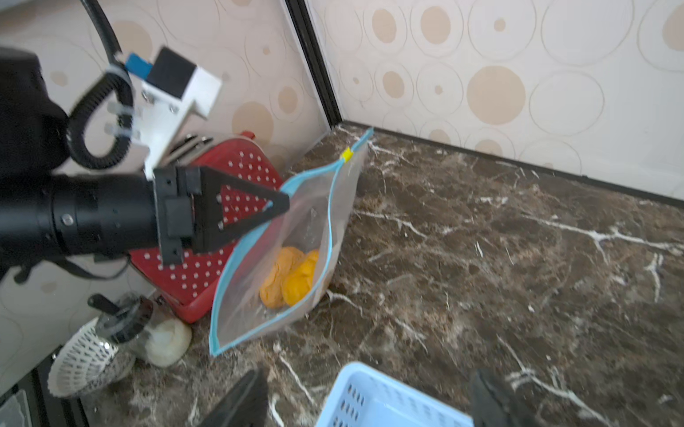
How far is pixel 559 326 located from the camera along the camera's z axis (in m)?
0.34

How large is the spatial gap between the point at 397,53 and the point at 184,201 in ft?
1.75

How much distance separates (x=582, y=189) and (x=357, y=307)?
0.40m

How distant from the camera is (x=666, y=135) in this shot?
1.254ft

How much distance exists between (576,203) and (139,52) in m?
0.75

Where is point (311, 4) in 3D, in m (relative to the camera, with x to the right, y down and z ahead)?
(-0.064, -0.432, 0.667)

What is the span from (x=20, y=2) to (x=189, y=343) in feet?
1.59

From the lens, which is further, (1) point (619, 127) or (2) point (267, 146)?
(2) point (267, 146)

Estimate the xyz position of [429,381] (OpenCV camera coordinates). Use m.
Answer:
(0.107, 0.189, 0.350)

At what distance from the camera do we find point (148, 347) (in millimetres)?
447

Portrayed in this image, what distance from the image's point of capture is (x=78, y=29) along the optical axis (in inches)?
18.44

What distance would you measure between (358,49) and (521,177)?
425 mm

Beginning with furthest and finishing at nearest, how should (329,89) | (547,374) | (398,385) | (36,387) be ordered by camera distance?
(329,89)
(36,387)
(547,374)
(398,385)

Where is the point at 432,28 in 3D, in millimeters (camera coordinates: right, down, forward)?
(163, -308, 518)

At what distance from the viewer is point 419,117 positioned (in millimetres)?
665

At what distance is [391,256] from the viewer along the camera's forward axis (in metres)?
0.48

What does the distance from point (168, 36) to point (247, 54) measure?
0.490ft

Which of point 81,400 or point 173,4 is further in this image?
point 173,4

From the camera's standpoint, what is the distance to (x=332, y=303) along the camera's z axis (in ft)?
1.51

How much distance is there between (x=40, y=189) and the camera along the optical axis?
0.21m

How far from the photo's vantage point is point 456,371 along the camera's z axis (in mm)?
346

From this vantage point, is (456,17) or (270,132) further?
(270,132)

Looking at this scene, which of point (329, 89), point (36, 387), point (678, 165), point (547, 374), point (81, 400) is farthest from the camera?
point (329, 89)
